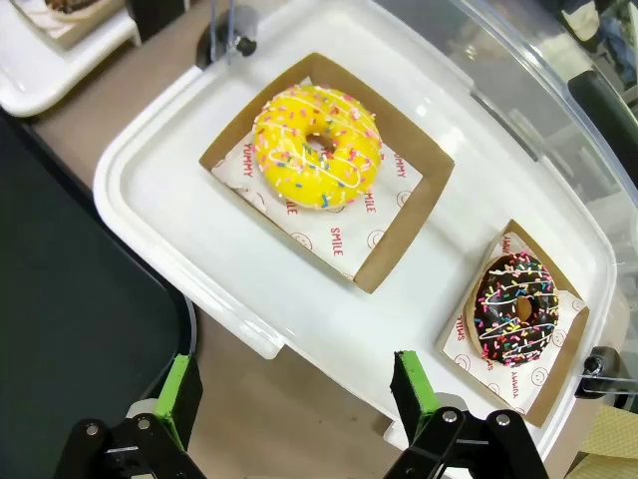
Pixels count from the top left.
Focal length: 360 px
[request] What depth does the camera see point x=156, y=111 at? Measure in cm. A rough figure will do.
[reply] 22 cm
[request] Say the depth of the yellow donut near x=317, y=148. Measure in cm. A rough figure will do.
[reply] 25 cm
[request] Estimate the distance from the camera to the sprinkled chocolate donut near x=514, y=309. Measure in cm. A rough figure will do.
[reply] 25 cm
